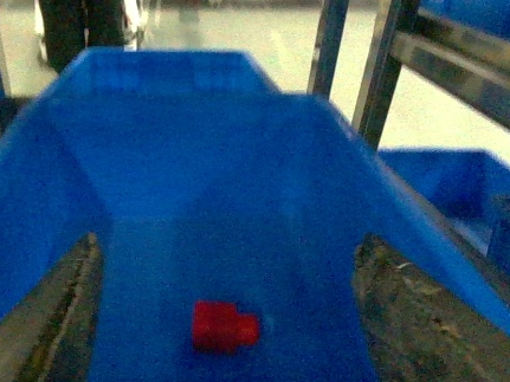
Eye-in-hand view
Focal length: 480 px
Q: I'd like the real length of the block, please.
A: 60 millimetres
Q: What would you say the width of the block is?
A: 41 millimetres
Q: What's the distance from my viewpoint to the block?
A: 410 millimetres
